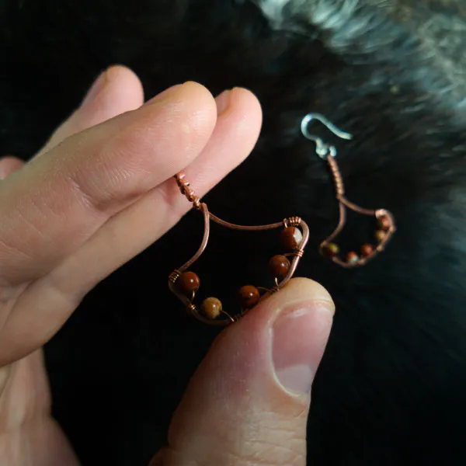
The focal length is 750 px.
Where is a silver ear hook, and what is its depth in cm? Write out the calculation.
Location: (318, 140)
Endpoints: (304, 116), (335, 148)
Span in the image = √((335 - 304)² + (148 - 116)²) = 45 px
Physical span ≈ 1.1 cm
Distance = focal length · physical span / span in the image = 750 · 1.1 / 45 = 18.3 cm
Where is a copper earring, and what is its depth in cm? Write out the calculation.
Location: (344, 203)
Endpoints: (314, 113), (367, 261)
Span in the image = √((367 - 314)² + (261 - 113)²) = 157 px
Physical span ≈ 3.9 cm
Distance = focal length · physical span / span in the image = 750 · 3.9 / 157 = 18.6 cm
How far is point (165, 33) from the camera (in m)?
0.185
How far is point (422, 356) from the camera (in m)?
0.165
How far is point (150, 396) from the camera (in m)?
0.175
